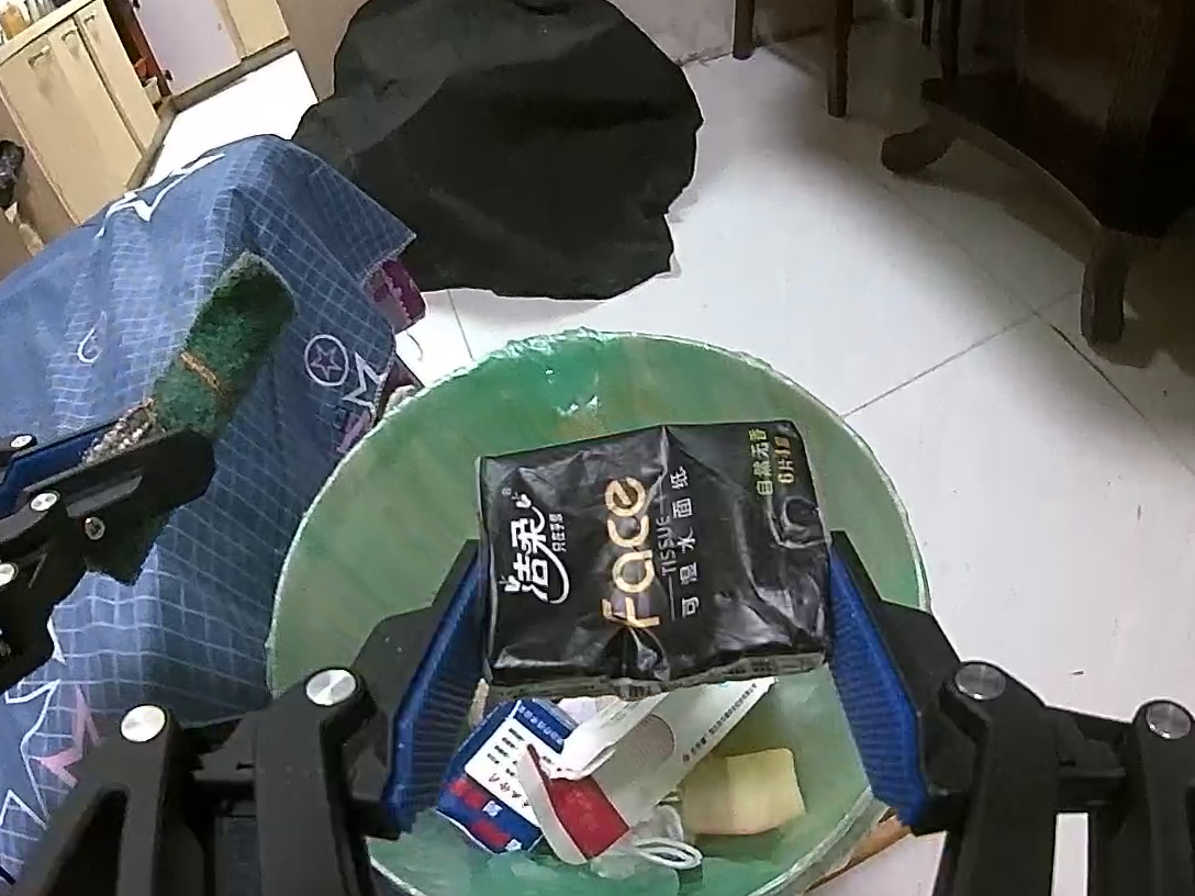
Which is the closer of the two, the blue star-patterned cloth at (92, 367) or the black bag at (526, 130)? the blue star-patterned cloth
Can you tell me whether the black tissue pack or the green container at (379, 536) is closer to the camera? the black tissue pack
How wide is the black tissue pack, so I know how far to open the claw? In cm, please. about 5.7 cm
